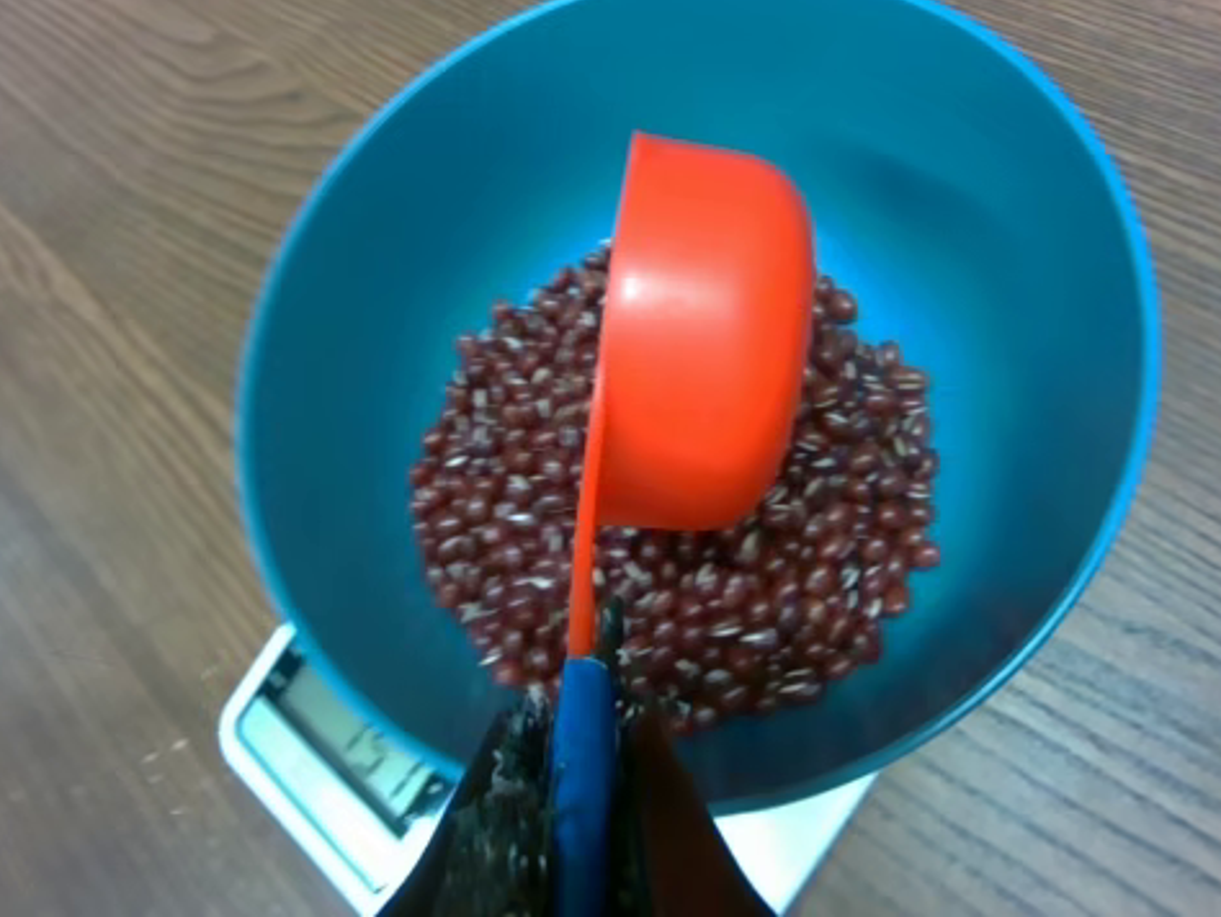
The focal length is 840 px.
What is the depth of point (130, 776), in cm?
26.2
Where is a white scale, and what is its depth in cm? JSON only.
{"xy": [356, 797], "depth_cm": 22.4}
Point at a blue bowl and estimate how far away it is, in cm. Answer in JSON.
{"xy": [933, 145], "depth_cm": 17.5}
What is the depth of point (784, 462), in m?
0.190
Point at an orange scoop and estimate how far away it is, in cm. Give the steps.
Position in the image: (704, 333)
Opposite edges: (595, 393), (792, 418)
Apparent size = sqrt((792 - 595)**2 + (418 - 393)**2) = 199 px
Actual size ~ 2.8 cm
Distance = focal length * actual size / apparent size = 840 * 2.8 / 199 = 11.8 cm
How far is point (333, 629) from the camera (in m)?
0.154
